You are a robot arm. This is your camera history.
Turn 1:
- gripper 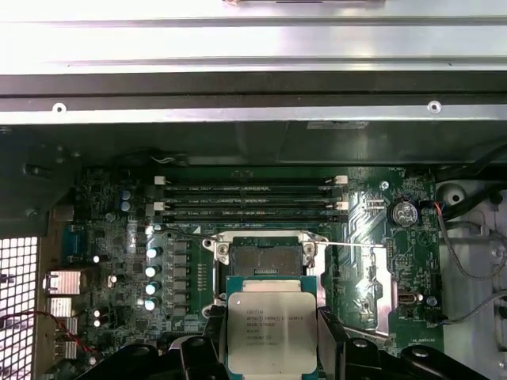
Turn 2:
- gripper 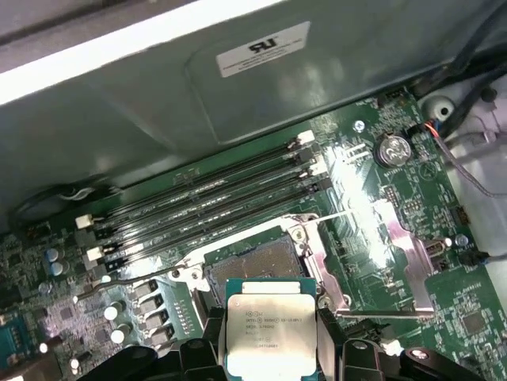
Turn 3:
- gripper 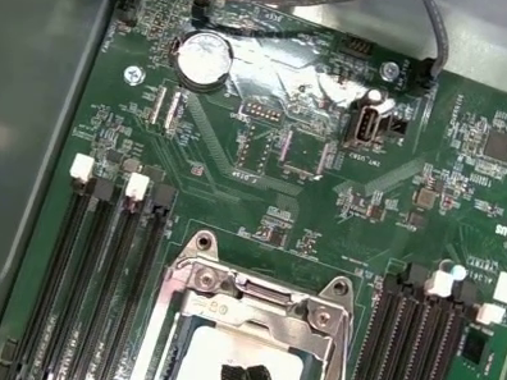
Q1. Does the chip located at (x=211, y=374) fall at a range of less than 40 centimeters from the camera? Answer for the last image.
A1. yes

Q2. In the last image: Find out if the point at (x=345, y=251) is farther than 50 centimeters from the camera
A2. no

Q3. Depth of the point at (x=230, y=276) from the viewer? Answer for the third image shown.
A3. about 19.1 centimeters

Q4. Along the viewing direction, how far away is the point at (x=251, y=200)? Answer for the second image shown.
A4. about 20.3 centimeters

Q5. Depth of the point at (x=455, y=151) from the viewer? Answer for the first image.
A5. about 21.9 centimeters

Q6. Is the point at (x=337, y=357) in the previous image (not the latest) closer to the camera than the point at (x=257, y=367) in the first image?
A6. yes

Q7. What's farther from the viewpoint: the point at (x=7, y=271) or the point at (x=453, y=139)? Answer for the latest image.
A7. the point at (x=453, y=139)

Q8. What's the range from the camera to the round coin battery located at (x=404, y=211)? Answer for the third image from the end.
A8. about 25.3 centimeters

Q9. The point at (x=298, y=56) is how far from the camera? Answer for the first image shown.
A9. about 29.1 centimeters

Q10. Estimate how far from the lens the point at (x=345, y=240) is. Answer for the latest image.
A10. about 20.1 centimeters

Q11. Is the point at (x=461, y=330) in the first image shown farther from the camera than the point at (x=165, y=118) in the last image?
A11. yes

